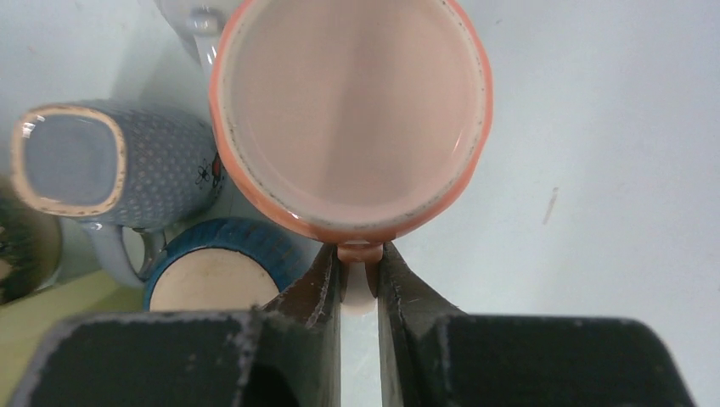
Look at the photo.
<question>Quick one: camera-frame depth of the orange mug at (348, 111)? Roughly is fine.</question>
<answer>Estimated at 95 millimeters.</answer>
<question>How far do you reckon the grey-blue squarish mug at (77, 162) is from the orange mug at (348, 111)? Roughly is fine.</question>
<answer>They're about 115 millimeters apart.</answer>
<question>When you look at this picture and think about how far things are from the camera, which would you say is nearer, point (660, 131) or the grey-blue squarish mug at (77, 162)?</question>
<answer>The grey-blue squarish mug at (77, 162).</answer>
